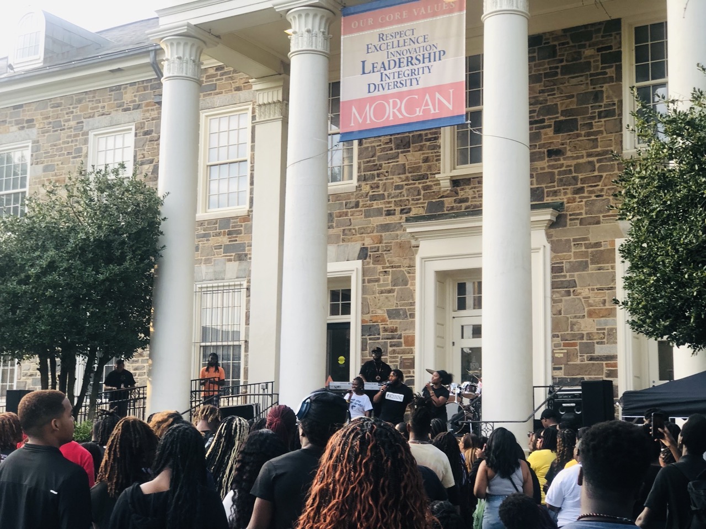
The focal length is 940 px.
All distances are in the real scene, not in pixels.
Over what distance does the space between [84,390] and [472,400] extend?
21.2 feet

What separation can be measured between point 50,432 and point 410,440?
263cm

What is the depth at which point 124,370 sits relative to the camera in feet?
58.1

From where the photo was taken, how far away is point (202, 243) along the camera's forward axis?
1933 centimetres

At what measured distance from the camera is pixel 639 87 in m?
15.6

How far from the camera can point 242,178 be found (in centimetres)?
1938

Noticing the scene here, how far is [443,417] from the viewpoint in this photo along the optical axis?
44.9ft

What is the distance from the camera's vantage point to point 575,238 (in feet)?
51.4

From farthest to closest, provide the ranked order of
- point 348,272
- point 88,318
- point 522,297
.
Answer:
point 348,272 → point 88,318 → point 522,297

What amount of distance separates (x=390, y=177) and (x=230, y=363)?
16.3 feet

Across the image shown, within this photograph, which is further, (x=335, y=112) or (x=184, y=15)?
(x=335, y=112)

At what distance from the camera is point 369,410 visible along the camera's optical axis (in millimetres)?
14008

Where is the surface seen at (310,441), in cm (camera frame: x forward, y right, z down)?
(406, -18, 77)

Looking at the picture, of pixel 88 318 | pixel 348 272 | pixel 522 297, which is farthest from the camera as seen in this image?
pixel 348 272

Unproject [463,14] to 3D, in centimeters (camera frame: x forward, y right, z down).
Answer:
(1347, 159, -360)

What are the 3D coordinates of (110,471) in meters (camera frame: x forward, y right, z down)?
(4.54, -1.18, 1.00)

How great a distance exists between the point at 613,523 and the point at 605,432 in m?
0.33

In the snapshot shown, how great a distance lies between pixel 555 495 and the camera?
6.32 meters

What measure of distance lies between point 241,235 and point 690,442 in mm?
14048

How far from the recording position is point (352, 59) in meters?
14.3

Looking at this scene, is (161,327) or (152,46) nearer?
(161,327)

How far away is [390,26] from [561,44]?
3.82 m
